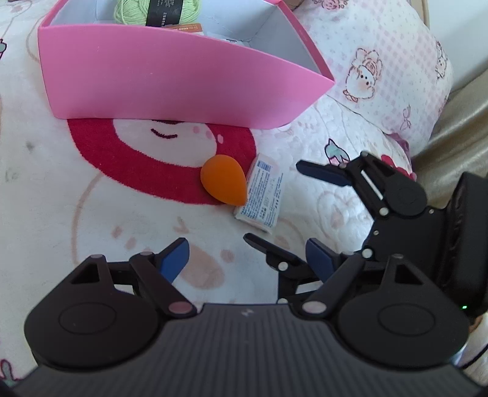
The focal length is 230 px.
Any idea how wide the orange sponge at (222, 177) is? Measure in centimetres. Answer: 4.2 cm
